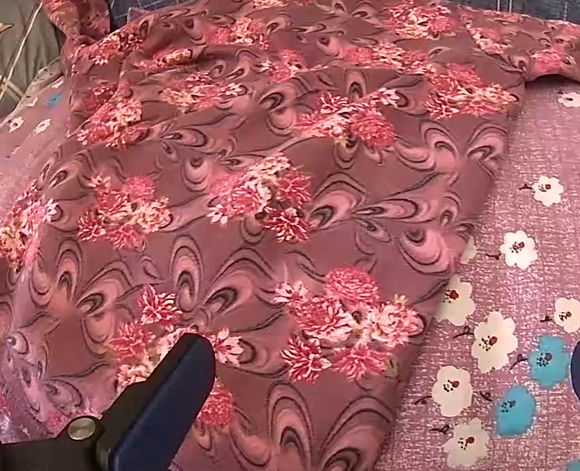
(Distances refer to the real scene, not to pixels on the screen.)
distance point column 294, row 409 to point column 300, row 263 = 7.3 cm
more remote of point column 516, row 409 and point column 136, row 92 = point column 136, row 92
range to point column 300, row 263 = 21.4 cm
3D dist point column 136, row 92 to point column 506, row 184 = 27.7 cm
deeper object, point column 41, row 236 vs point column 294, row 409 = point column 41, row 236
lens-to-point column 447, row 180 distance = 22.0 cm
estimated depth of point column 506, row 184 = 21.9 cm
